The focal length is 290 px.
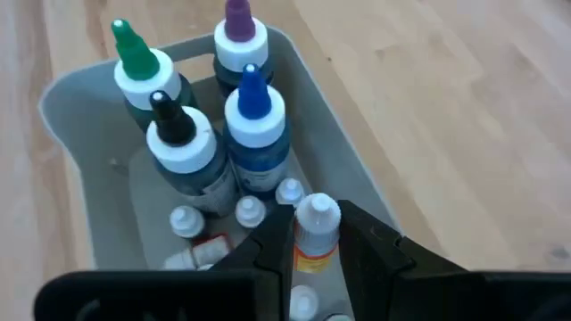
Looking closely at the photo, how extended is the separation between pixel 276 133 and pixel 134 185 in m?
0.133

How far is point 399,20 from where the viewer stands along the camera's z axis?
0.966 feet

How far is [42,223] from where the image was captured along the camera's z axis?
19.7 cm

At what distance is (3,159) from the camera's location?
0.215 metres

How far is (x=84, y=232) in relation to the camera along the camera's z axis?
0.196m

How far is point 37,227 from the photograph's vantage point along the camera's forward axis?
196 mm

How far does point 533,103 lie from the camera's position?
0.258m

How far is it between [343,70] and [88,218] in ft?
0.735

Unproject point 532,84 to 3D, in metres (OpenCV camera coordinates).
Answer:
(0.230, -0.073, 0.268)

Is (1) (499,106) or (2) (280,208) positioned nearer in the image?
(2) (280,208)

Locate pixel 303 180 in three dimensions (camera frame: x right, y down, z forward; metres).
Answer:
(0.012, 0.013, 0.215)

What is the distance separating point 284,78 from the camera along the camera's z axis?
0.597ft

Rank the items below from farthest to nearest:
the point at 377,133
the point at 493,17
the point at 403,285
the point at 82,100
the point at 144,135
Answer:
the point at 493,17, the point at 377,133, the point at 144,135, the point at 82,100, the point at 403,285

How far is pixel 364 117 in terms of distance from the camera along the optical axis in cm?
24.4

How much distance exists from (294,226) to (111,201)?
13.5cm

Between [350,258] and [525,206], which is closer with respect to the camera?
[350,258]

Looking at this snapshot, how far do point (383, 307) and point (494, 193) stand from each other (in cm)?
20.9

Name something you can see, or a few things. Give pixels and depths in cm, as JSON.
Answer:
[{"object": "orange label", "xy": [312, 262], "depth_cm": 10.4}]
